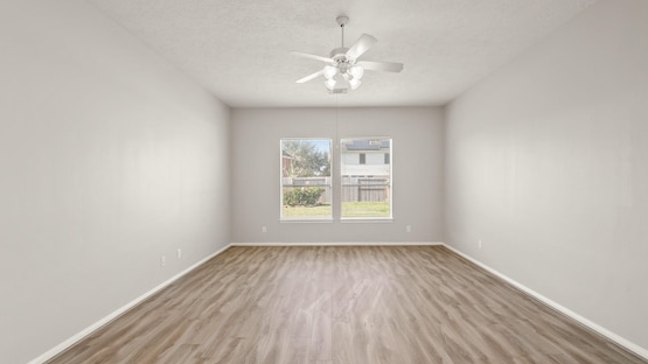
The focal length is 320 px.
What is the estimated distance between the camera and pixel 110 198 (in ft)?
9.84

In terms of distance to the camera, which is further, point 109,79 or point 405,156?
point 405,156

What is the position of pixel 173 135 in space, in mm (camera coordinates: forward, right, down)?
(4234, -1971, -601)

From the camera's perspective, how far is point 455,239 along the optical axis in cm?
573

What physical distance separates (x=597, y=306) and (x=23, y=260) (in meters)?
4.39

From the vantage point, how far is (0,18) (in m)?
2.07

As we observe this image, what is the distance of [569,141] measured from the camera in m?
2.97

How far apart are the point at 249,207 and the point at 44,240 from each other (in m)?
4.22

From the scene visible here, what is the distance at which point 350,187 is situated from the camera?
6.56m

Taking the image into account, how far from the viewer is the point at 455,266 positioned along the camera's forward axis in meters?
4.70

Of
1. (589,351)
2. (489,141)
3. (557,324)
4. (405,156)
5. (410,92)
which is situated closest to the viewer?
(589,351)

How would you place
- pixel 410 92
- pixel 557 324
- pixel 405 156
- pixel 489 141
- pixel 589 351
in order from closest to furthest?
1. pixel 589 351
2. pixel 557 324
3. pixel 489 141
4. pixel 410 92
5. pixel 405 156

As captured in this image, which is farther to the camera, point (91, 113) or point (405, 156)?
point (405, 156)

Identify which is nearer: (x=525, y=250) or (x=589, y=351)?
(x=589, y=351)

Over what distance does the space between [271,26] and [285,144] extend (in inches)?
140

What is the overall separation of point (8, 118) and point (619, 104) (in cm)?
439

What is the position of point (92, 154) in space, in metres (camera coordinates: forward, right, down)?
(2.79, -1.99, -0.23)

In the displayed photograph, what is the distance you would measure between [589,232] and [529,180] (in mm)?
988

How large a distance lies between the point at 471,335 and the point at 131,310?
3.19 m

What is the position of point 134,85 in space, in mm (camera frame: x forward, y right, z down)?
(3409, -1978, -1006)

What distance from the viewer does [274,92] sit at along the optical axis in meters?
5.38

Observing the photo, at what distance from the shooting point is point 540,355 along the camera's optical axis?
222 centimetres

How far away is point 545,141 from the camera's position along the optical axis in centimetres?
331
